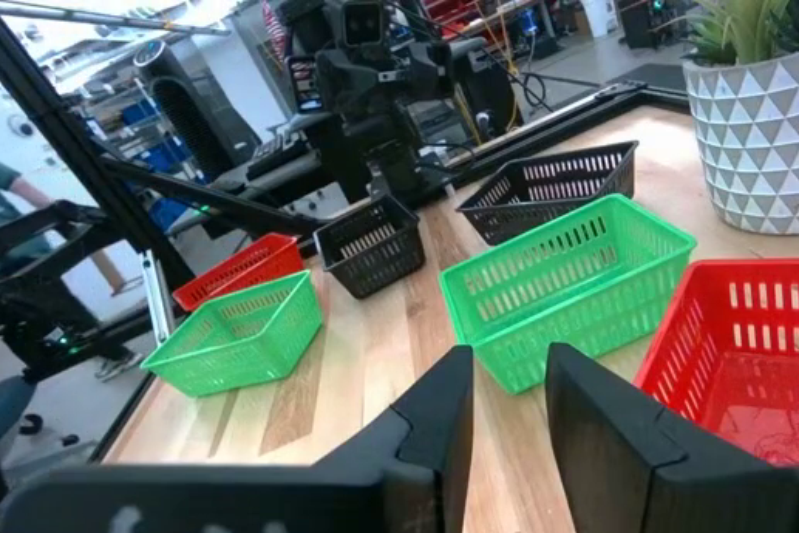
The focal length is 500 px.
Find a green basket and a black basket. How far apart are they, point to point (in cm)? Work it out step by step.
Green basket: at (583, 257), depth ≈ 41.7 cm
Black basket: at (541, 186), depth ≈ 58.1 cm
Difference in the image plane ≈ 9.1 cm
Depth difference = 58.1 - 41.7 = 16.4 cm
Distance = √(difference in the image plane² + depth difference²) = √(9.1² + 16.4²) = 18.8 cm
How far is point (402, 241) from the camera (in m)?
0.559
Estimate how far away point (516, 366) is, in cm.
32.7
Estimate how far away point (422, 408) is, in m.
0.074
